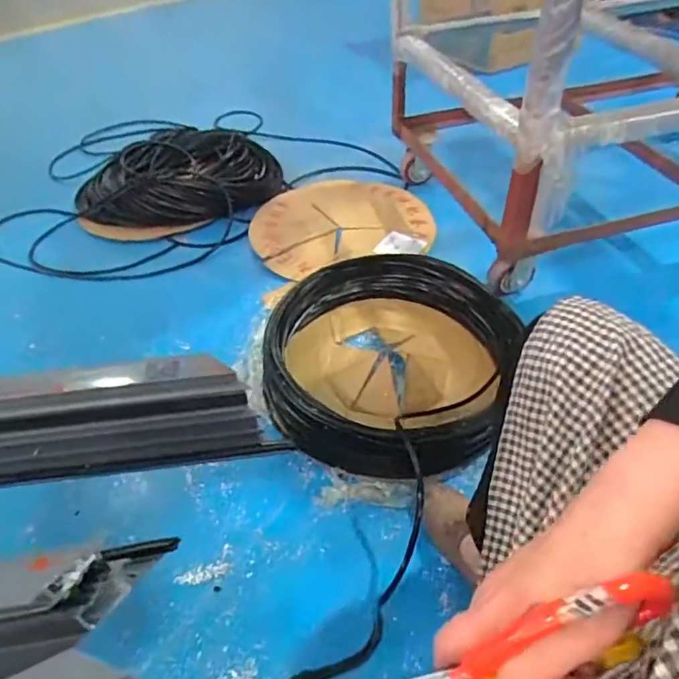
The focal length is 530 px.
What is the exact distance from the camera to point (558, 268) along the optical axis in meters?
1.159

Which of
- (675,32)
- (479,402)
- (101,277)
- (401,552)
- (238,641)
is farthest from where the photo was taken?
(675,32)

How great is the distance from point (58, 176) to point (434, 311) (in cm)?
128.7

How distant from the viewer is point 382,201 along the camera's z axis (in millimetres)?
1446

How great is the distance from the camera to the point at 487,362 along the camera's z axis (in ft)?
3.386

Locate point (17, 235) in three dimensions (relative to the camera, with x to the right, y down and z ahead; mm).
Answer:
(-878, -283, 1454)

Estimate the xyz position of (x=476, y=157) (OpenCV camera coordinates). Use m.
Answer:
(0.390, -0.518, 1.523)

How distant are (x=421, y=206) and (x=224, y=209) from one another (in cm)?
51.7

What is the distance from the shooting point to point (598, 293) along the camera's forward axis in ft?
3.879

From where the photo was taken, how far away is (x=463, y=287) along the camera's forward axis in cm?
107.0

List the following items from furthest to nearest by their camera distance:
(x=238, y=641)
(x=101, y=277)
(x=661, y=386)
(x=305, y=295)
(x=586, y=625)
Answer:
(x=101, y=277) > (x=305, y=295) > (x=238, y=641) > (x=661, y=386) > (x=586, y=625)

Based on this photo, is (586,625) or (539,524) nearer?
(586,625)

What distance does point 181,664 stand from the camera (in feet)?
2.301

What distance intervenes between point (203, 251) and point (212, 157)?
417mm

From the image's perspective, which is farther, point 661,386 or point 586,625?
point 661,386

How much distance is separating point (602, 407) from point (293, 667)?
517 mm

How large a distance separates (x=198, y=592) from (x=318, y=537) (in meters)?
0.186

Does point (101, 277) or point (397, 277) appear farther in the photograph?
point (101, 277)

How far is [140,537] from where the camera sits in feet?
2.724

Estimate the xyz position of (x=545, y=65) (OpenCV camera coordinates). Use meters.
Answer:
(0.299, -0.398, 0.777)

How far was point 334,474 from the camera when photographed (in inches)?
34.53

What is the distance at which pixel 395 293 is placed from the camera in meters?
1.158

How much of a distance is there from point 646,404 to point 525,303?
2.502 ft
